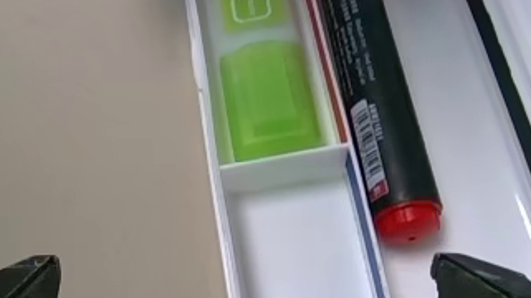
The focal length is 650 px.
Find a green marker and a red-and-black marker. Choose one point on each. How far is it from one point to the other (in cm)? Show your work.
Green marker: pixel (257, 28), depth ≈ 19.4 cm
Red-and-black marker: pixel (373, 75), depth ≈ 17.9 cm
Gap across the image ≈ 3.5 cm
Depth gap = 19.4 − 17.9 = 1.5 cm
Straight-line distance = √(gap across the image² + depth gap²) = √(3.5² + 1.5²) = 3.8 cm
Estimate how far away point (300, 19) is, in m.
0.20
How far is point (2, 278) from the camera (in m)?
0.10
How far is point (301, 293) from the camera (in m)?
0.17
